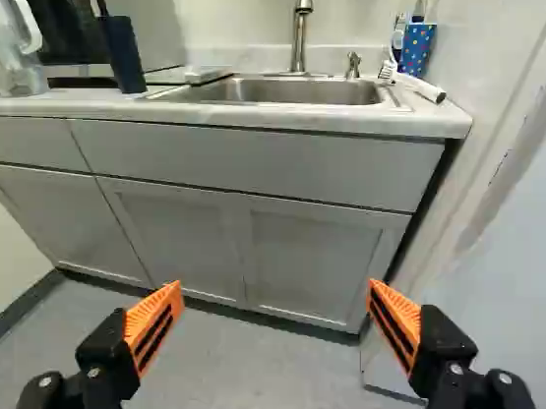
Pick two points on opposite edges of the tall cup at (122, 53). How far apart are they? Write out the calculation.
Real size ≈ 7.0 cm
Edges: (110, 57), (137, 49)
Apparent size = √((137 - 110)² + (57 - 49)²) = 28 px
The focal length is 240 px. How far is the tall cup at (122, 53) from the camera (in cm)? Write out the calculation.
Depth = focal length · real size / apparent size = 240 · 7.0 / 28 = 60.0 cm
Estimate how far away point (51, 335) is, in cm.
98.9
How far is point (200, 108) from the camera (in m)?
0.508
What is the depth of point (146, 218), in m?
0.785
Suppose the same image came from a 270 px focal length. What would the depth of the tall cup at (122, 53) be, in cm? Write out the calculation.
Depth = focal length · real size / apparent size = 270 · 7.0 / 28 = 67.5 cm
